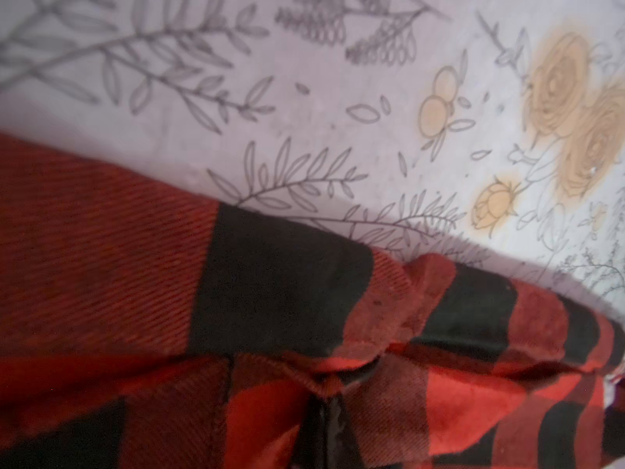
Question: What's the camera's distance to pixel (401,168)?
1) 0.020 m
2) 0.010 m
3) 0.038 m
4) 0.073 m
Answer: 4)

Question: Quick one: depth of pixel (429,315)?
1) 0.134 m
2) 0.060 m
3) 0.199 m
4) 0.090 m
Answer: 4)

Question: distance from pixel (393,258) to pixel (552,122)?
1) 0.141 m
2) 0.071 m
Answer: 2)

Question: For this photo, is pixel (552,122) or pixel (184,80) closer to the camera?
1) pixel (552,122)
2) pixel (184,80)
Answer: 2)

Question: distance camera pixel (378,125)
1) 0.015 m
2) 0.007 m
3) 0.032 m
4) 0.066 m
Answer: 4)

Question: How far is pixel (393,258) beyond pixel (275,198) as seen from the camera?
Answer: 0.020 m

